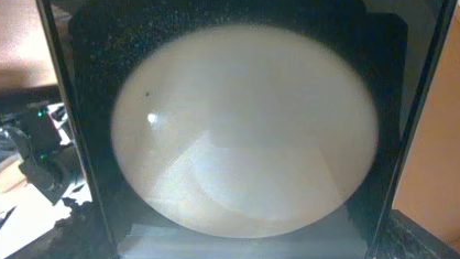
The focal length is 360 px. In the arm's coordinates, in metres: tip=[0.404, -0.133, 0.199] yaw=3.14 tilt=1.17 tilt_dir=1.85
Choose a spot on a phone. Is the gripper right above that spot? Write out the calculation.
Phone: at (247, 17)
Where the gripper would land: (245, 226)
Gap right in the picture ≈ 0.027 m
Gap up in the picture ≈ 0.031 m
Picture right, in the arm's axes = (cos(yaw), sin(yaw)) = (cos(3.14), sin(3.14)) = (-1.000, 0.002)
Picture up, in the arm's axes = (-sin(yaw), cos(yaw)) = (-0.002, -1.000)
Move = gap right × picture right + gap up × picture up = 0.027 × (-1.000, 0.002) + 0.031 × (-0.002, -1.000) = (-0.027, -0.031) m
Goal = tip + move = (0.404, -0.133) + (-0.027, -0.031) = (0.377, -0.164) m
Distance to move = √((-0.027)² + (-0.031)²) = 0.041 m
Lined up (within 0.02 m)? 0.041 ≥ 0.02, so no
